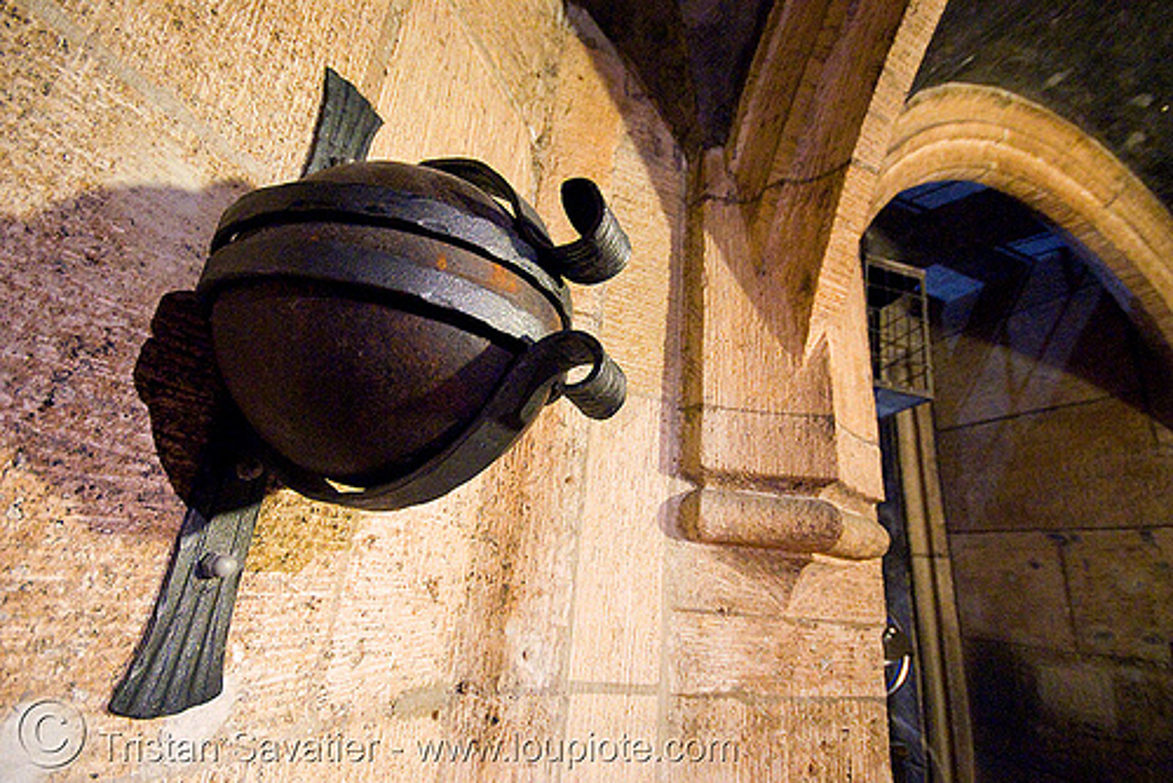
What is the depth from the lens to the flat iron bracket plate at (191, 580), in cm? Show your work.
Edges: (244, 437), (133, 718)
True size parallel to the image plane ≈ 23.8 cm
Size in pixels = √((244 - 133)² + (718 - 437)²) = 302 px
Focal length ≈ 570 px
Depth = focal length · true size / size in pixels = 570 · 23.8 / 302 = 44.9 cm
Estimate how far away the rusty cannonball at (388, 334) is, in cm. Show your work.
Edges: (204, 267), (625, 267)
True size parallel to the image plane ≈ 29.0 cm
Size in pixels = 625 - 204 = 421 px
Depth = focal length · true size / size in pixels = 570 · 29.0 / 421 = 39.3 cm
